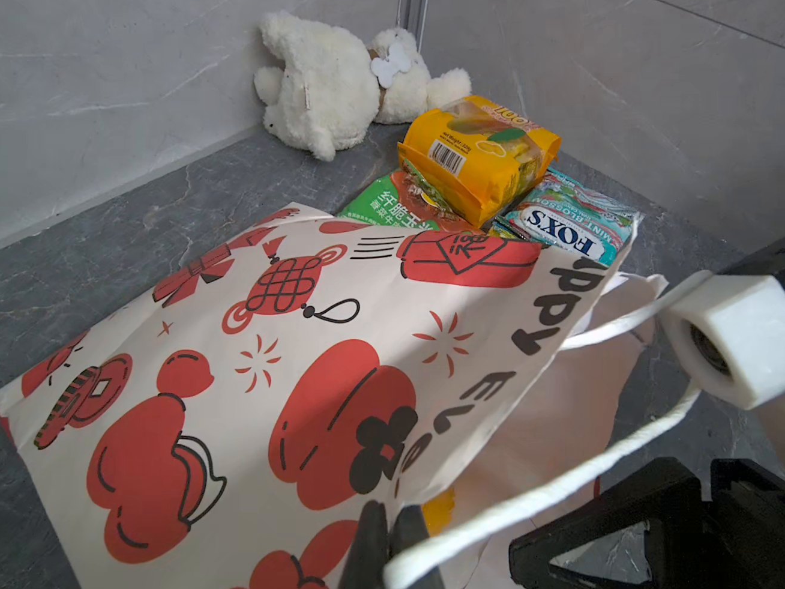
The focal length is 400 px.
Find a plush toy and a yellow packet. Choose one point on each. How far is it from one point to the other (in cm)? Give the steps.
Plush toy: at (341, 83), depth ≈ 47.2 cm
Yellow packet: at (482, 153), depth ≈ 45.4 cm
Gap in the image plane ≈ 18.0 cm
Depth gap = 47.2 − 45.4 = 1.8 cm
Straight-line distance = √(gap in the image plane² + depth gap²) = √(18.0² + 1.8²) = 18.1 cm
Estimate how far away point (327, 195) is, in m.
0.486
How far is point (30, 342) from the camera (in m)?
0.338
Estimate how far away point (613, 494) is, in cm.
16.7
